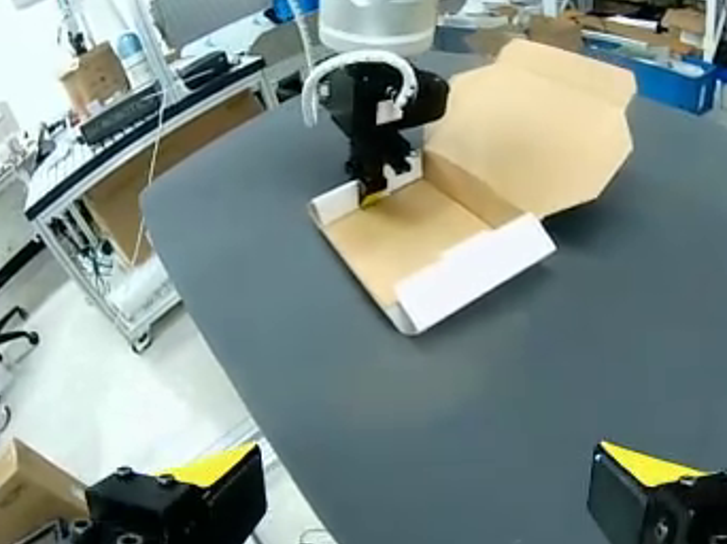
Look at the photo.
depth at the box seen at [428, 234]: 17.5 in
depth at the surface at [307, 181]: 23.4 in
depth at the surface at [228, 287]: 18.6 in
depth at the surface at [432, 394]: 12.3 in
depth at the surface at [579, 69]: 14.9 in
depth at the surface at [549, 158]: 14.9 in
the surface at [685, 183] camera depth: 15.9 in
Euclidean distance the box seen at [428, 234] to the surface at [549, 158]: 5.5 in
